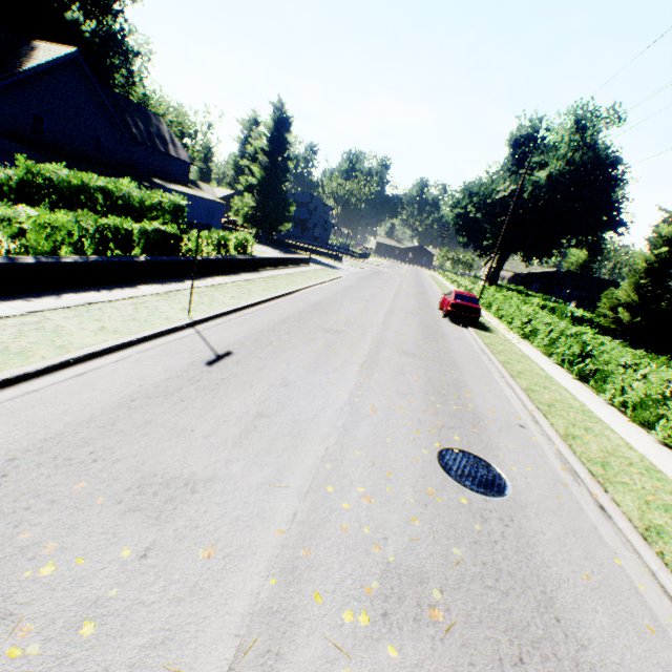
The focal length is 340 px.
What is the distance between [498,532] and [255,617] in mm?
3100

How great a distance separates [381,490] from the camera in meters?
4.43

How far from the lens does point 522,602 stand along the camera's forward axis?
3.39 metres

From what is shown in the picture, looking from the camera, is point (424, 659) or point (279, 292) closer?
point (424, 659)

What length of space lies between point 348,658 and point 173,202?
1574 cm

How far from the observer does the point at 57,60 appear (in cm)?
2391

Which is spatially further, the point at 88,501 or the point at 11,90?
the point at 11,90

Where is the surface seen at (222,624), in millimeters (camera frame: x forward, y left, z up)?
(2584, 876, -2217)

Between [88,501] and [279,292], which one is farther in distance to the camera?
[279,292]

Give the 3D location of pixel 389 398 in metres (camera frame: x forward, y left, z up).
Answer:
(7.23, -1.14, -1.34)

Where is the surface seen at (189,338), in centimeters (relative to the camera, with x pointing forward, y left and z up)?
(774, 337, -6)

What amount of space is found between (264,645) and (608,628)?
341 centimetres

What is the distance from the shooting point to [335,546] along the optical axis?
3.47 metres

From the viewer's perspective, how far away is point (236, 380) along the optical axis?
6.34m

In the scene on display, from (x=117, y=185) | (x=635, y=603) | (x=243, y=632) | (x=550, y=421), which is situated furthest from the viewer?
(x=117, y=185)

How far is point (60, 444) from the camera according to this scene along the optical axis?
3.88 meters

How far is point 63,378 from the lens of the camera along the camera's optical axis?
5.12m

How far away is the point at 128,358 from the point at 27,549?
12.8 feet

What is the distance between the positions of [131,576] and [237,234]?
18518mm

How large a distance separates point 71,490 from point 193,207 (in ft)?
124

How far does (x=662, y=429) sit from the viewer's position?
8914mm

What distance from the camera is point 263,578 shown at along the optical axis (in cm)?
299

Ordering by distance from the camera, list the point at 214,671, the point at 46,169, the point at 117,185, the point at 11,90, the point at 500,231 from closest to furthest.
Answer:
the point at 214,671 → the point at 117,185 → the point at 46,169 → the point at 11,90 → the point at 500,231
